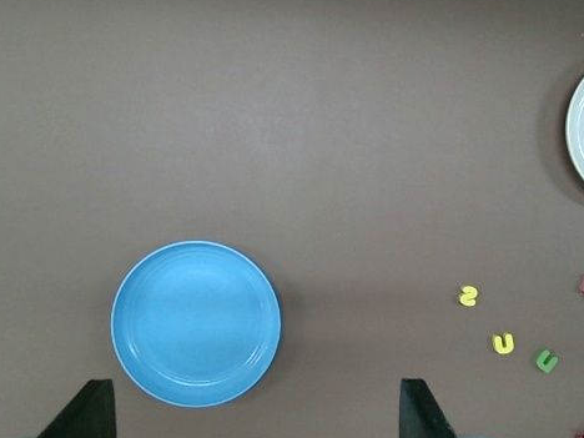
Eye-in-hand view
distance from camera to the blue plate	587 mm
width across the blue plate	199 mm
